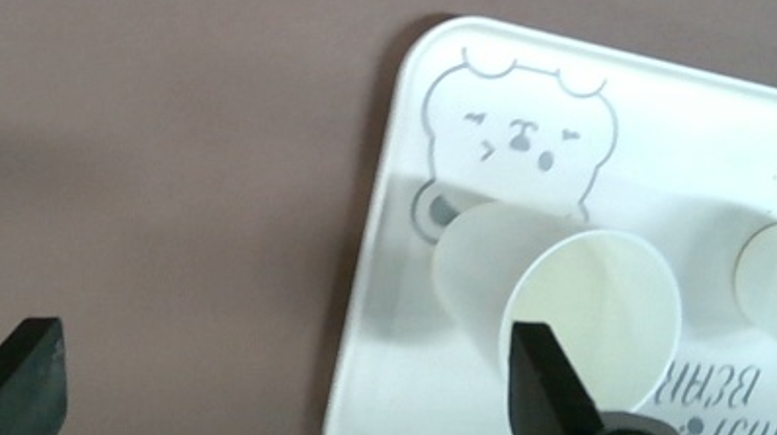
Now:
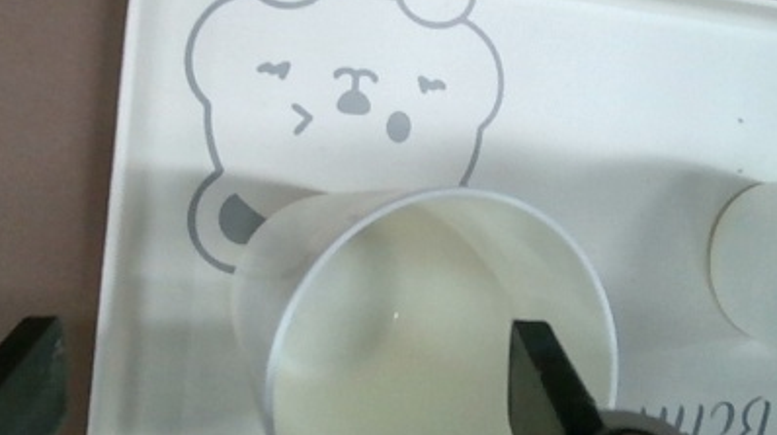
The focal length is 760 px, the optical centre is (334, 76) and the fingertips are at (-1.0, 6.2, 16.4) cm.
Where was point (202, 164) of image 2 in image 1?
[424, 174]
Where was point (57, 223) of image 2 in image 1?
[335, 204]
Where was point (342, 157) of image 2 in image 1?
[508, 177]
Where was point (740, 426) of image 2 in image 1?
[737, 382]
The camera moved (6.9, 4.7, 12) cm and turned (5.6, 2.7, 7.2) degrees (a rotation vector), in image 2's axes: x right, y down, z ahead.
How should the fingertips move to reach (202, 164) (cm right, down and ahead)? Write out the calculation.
Same point in image 1: (424, 174)
Lens distortion: small
Corrected for the turn = (424, 174) rotated by (-5.6, -2.7, -7.2) degrees = (406, 240)
Parallax in x = 406 - 202 = 204 px
Pixels from centre = 406 - 334 = 72 px
Depth = (focal length * move right - pixels from centre * move ahead) / parallax = (760 * 6.9 - 72 * 12) / 204 = (5244 - 864) / 204 = 4380 / 204 = 21.5 cm
Right of the camera = (x - centre x) * depth / focal length = (202 - 334) * 21.5 / 760 = -3.7 cm
Down from the camera = (y - centre y) * depth / focal length = (164 - 76) * 21.5 / 760 = 2.5 cm
Offset = (right, down, depth) - fingertips = (-3.7, 2.5, 21.5) - (-1.0, 6.2, 16.4) = (-2.7, -3.7, 5.1) cm
Between the fingers? no
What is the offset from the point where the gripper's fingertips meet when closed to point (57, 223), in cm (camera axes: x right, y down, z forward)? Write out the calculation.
Same point in image 1: (335, 204)
Lens distortion: small
Corrected for the turn = (335, 204) rotated by (-5.6, -2.7, -7.2) degrees = (320, 283)
Parallax in x = 320 - 57 = 263 px
Pixels from centre = 320 - 334 = -14 px
Depth = (focal length * move right - pixels from centre * move ahead) / parallax = (760 * 6.9 - (-14) * 12) / 263 = (5244 - (-168)) / 263 = 5412 / 263 = 20.6 cm
Right of the camera = (x - centre x) * depth / focal length = (57 - 334) * 20.6 / 760 = -7.5 cm
Down from the camera = (y - centre y) * depth / focal length = (223 - 76) * 20.6 / 760 = 4.0 cm
Offset = (right, down, depth) - fingertips = (-7.5, 4.0, 20.6) - (-1.0, 6.2, 16.4) = (-6.5, -2.2, 4.2) cm
Between the fingers? no
